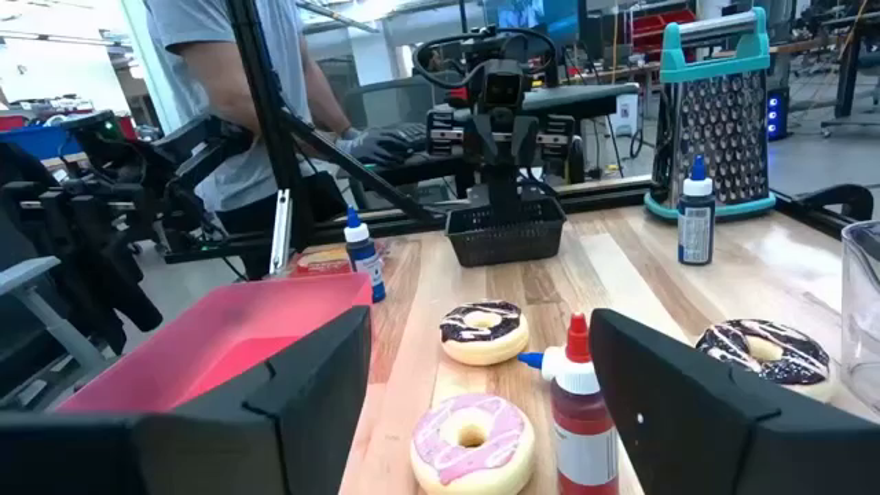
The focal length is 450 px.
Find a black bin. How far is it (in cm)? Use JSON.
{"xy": [492, 241], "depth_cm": 58.4}
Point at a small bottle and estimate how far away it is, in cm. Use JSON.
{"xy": [359, 242], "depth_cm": 52.4}
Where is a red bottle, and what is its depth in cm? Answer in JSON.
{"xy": [585, 428], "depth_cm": 21.6}
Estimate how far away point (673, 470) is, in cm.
7.5
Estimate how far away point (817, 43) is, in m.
3.995
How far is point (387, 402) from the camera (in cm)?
37.4
